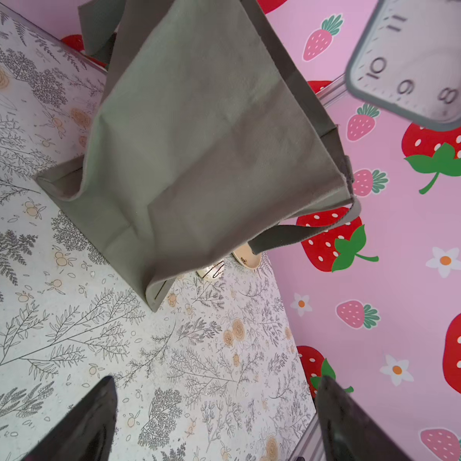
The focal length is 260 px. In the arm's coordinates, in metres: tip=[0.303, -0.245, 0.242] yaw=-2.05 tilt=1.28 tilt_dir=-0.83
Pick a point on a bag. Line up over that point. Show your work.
Bag: pixel (199, 151)
Where the gripper would land: (12, 422)
Gap right in the picture ≈ 0.023 m
Gap up in the picture ≈ 0.205 m
Picture right, in the arm's axes = (cos(yaw), sin(yaw)) = (cos(-2.05), sin(-2.05)) = (-0.461, -0.887)
Picture up, in the arm's axes = (-sin(yaw), cos(yaw)) = (0.887, -0.461)
Move = gap right × picture right + gap up × picture up = 0.023 × (-0.461, -0.887) + 0.205 × (0.887, -0.461) = (0.171, -0.115) m
Goal = tip + move = (0.303, -0.245) + (0.171, -0.115) = (0.474, -0.360) m
Distance to move = √(0.171² + (-0.115)²) = 0.206 m
Lined up before the move (within 0.02 m)? 0.206 ≥ 0.02, so no
